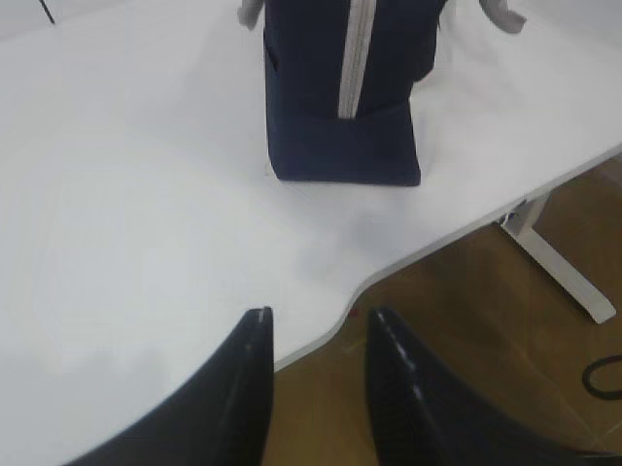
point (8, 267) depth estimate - 43 cm.
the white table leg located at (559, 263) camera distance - 114 cm.
